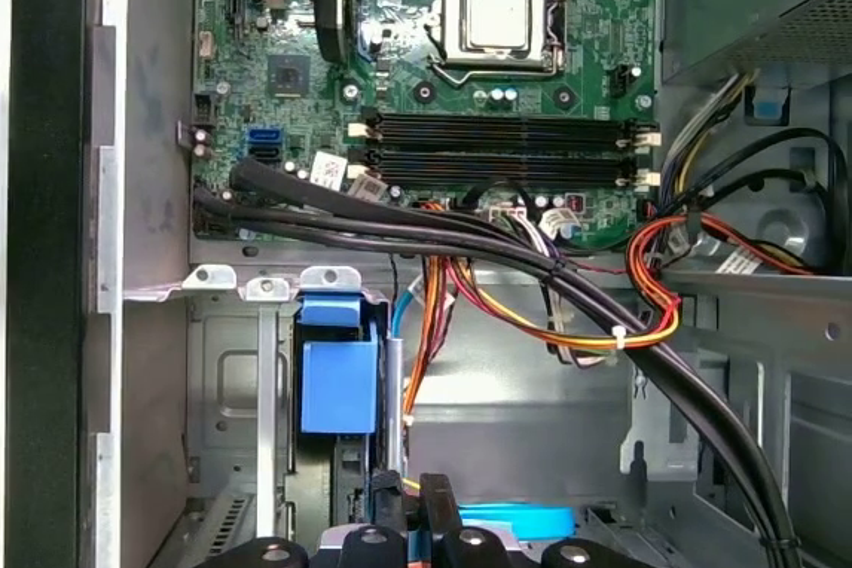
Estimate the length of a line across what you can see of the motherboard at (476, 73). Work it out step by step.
Physical size ≈ 24.5 cm
Edges: (195, 73), (653, 73)
Size in the image = 653 - 195 = 458 px
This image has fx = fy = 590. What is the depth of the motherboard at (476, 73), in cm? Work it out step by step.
Depth = focal length · physical size / size in the image = 590 · 24.5 / 458 = 31.6 cm
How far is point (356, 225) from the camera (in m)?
0.239
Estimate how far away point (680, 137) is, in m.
0.316
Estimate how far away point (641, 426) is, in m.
0.273
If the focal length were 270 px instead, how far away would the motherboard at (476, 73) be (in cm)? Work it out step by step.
Depth = focal length · physical size / size in the image = 270 · 24.5 / 458 = 14.4 cm
